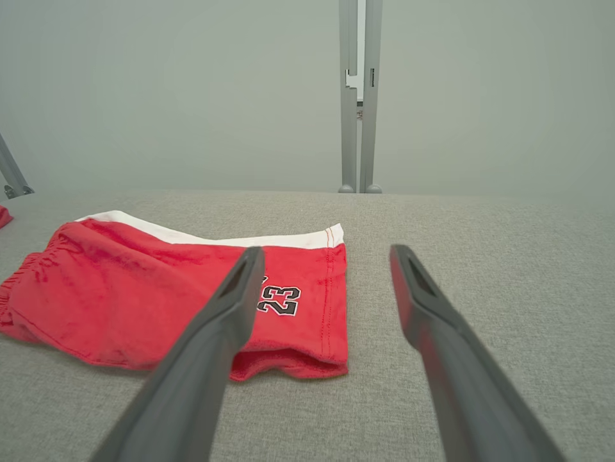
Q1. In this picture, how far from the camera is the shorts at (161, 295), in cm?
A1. around 24.3 cm

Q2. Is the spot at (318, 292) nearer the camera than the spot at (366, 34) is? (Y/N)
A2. Y

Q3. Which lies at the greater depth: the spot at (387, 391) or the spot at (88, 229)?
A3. the spot at (88, 229)

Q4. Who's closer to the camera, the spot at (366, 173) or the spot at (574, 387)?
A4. the spot at (574, 387)

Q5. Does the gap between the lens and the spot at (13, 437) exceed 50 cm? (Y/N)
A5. N

